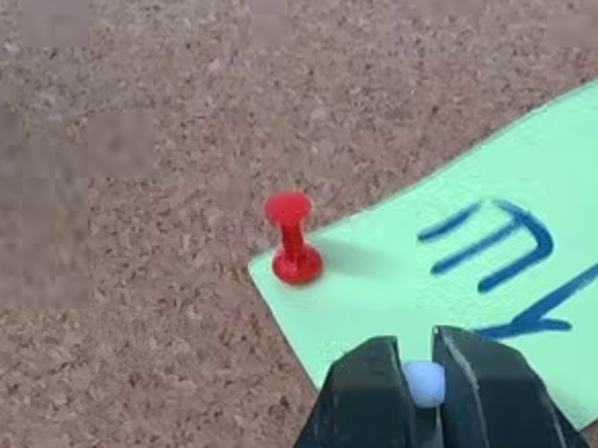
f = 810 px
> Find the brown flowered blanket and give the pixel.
Not in view
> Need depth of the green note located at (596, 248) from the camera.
4.7 in
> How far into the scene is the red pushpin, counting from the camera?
4.8 in
